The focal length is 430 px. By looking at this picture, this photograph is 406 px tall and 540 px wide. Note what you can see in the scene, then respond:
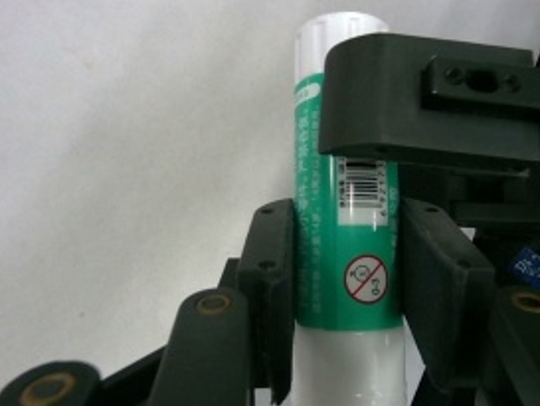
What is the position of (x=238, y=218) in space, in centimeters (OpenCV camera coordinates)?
(-1.2, 0.6, 17.6)

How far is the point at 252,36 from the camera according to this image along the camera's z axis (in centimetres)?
18.4

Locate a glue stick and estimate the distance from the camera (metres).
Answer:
[347,294], 0.081 metres

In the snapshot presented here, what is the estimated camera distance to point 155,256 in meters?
0.166

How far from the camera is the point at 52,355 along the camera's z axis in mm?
155

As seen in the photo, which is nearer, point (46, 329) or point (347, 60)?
point (347, 60)

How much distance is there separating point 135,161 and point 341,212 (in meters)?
0.106

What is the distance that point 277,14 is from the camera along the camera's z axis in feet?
0.618

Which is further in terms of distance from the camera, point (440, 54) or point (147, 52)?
point (147, 52)

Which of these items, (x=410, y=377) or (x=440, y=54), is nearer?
(x=440, y=54)

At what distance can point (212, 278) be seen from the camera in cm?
17.1

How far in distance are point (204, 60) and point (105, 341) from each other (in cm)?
11.4

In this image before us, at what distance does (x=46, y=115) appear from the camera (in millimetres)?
162

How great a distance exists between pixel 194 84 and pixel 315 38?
0.093 m

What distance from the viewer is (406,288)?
84 millimetres

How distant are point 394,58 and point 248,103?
0.122m

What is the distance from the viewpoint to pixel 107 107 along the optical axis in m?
0.167

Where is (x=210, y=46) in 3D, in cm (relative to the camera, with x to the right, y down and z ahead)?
(-2.4, -6.4, 17.9)
